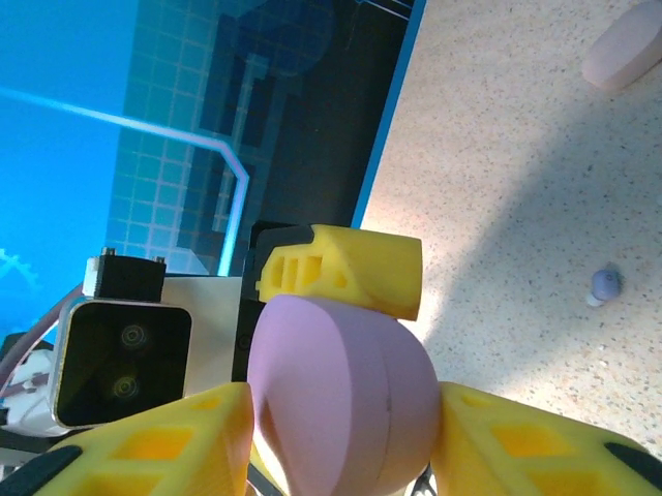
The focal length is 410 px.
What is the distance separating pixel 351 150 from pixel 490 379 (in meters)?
0.486

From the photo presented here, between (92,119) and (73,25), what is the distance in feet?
0.414

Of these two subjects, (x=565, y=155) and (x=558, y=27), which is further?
(x=558, y=27)

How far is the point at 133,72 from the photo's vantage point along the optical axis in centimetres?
60.2

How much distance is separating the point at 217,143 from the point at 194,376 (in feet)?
1.858

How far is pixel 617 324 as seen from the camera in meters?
0.282

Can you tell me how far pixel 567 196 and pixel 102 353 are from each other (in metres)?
0.350

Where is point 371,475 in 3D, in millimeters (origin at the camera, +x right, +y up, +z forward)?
(7, -39, 70)

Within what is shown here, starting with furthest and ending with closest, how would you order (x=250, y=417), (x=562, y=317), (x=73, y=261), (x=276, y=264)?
1. (x=73, y=261)
2. (x=562, y=317)
3. (x=276, y=264)
4. (x=250, y=417)

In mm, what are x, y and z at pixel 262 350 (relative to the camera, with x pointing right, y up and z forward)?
(-17, -24, 99)

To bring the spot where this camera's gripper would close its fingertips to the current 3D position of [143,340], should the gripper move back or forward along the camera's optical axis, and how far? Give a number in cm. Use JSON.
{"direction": "forward", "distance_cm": 4.9}

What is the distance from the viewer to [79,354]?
0.429ft

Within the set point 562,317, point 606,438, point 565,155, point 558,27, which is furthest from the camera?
point 558,27

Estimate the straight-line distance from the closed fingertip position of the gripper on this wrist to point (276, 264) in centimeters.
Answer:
5.7

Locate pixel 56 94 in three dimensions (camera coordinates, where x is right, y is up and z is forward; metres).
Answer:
(-0.402, 0.230, 0.583)

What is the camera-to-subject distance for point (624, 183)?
0.968ft

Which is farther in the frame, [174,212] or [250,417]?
[174,212]

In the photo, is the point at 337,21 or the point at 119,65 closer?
the point at 119,65

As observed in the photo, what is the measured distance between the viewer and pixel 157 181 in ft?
2.156

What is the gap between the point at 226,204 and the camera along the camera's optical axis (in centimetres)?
70.0

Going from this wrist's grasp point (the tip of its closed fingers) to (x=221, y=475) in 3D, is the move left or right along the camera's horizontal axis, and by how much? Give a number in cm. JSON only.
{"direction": "left", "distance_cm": 1.9}

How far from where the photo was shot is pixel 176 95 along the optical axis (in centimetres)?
62.8

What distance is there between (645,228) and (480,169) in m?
0.193

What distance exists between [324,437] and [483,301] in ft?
1.203

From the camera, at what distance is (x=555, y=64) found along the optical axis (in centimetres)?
37.2

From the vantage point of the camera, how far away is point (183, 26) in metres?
0.603

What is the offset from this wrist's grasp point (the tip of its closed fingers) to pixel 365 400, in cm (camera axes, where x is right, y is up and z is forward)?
(0.4, 0.9, -2.3)
